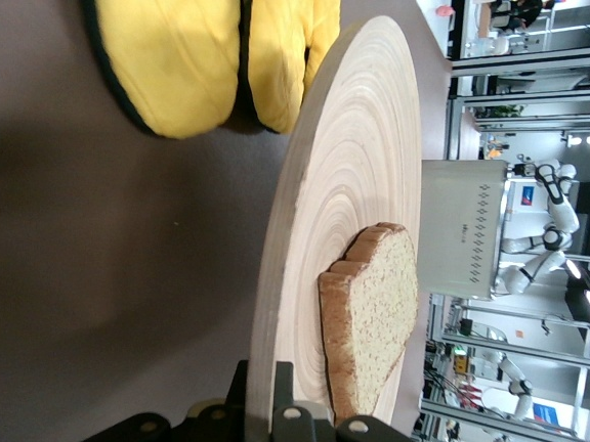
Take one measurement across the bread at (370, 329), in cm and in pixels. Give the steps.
True span ≈ 10.2 cm
Endpoints: (362, 232), (377, 397)
Span in the image = √((377 − 362)² + (397 − 232)²) = 166 px
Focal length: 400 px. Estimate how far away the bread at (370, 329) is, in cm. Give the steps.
Depth = focal length × true span ÷ span in the image = 400 × 10.2 ÷ 166 = 24.6 cm
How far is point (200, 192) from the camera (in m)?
0.229
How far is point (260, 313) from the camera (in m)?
0.112
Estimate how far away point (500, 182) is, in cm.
63.0
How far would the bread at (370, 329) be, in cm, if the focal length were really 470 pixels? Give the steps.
Depth = focal length × true span ÷ span in the image = 470 × 10.2 ÷ 166 = 28.9 cm
